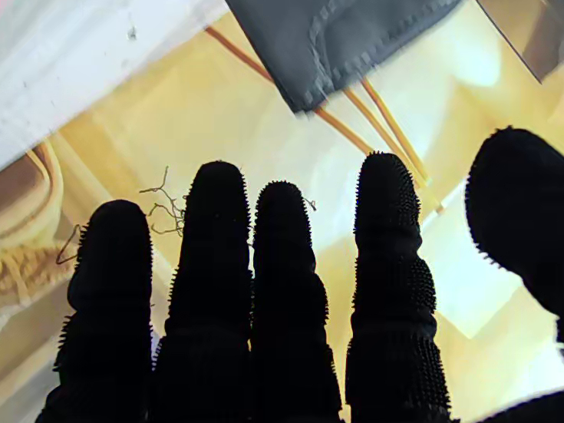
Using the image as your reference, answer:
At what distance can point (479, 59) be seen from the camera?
2.139 ft

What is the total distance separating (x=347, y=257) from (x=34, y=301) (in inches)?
14.44

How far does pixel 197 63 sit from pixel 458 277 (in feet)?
1.505

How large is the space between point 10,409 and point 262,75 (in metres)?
0.479

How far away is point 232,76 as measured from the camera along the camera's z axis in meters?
0.549

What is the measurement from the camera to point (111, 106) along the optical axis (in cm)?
50.8

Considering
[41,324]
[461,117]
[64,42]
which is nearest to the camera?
[64,42]

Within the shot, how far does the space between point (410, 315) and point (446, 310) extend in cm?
52.7

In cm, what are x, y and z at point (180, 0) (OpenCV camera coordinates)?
(-10.3, -21.6, 42.0)

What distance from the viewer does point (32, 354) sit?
0.449 m

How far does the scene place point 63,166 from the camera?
48.6 cm

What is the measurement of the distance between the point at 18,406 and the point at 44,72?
13.42 inches

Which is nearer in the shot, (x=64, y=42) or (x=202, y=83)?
(x=64, y=42)

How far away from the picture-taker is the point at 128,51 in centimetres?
43.9

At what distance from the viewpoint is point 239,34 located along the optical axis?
0.562 metres

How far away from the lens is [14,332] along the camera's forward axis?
44.8cm

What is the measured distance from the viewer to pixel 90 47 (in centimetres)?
37.1

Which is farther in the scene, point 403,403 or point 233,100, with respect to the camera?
point 233,100

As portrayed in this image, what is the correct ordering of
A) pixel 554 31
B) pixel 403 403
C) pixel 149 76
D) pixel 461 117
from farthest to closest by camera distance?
pixel 554 31, pixel 461 117, pixel 149 76, pixel 403 403

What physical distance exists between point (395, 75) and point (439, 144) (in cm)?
11.9

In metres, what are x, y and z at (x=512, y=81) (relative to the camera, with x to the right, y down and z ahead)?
(0.373, -0.211, 0.666)

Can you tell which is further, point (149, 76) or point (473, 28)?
point (473, 28)

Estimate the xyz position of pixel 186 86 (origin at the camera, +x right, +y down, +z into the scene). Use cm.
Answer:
(-12.2, -16.1, 53.3)
